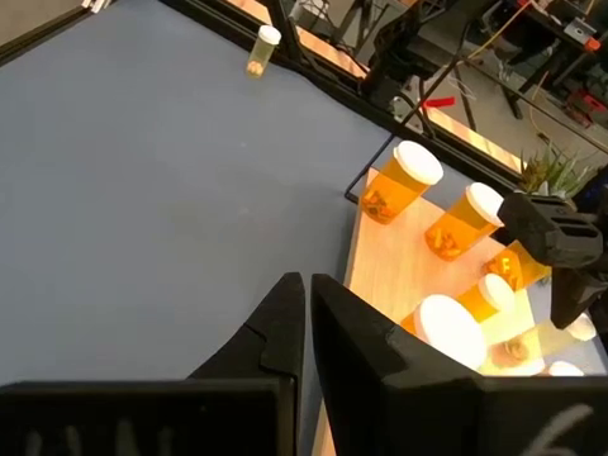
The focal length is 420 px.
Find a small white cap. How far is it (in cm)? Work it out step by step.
Pixel: (414, 157)
Opposite edges: (399, 143), (438, 182)
Span in pixels = √((438 - 399)² + (182 - 143)²) = 55 px
Real span ≈ 4.5 cm
Depth = focal length · real span / span in pixels = 420 · 4.5 / 55 = 34.4 cm
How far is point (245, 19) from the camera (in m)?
0.59
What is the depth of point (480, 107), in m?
3.23
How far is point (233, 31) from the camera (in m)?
0.56
